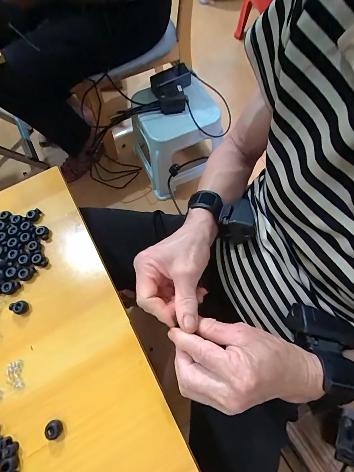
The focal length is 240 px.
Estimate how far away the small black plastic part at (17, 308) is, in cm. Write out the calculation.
Edges: (8, 307), (29, 307)
Physical size: about 2.8 cm
Apparent size = 29 - 8 = 21 px
Distance = focal length * physical size / apparent size = 240 * 2.8 / 21 = 32.0 cm
